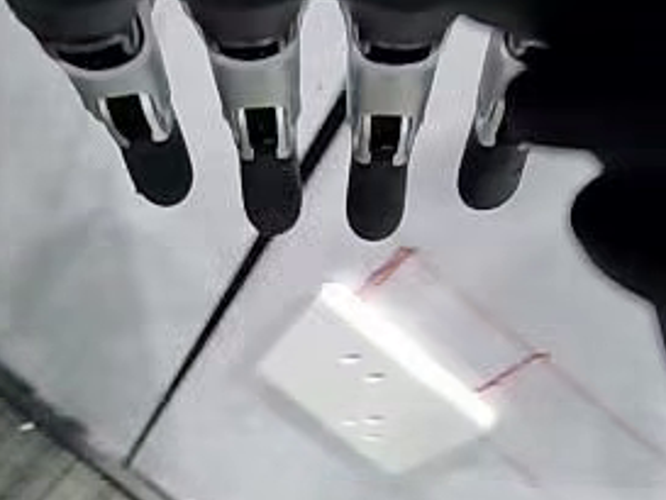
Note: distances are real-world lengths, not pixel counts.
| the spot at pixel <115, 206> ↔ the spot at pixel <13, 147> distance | 6.3 centimeters. |
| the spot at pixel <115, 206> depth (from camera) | 35.3 centimeters. |
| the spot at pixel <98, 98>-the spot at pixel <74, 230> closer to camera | The spot at pixel <98, 98>. |
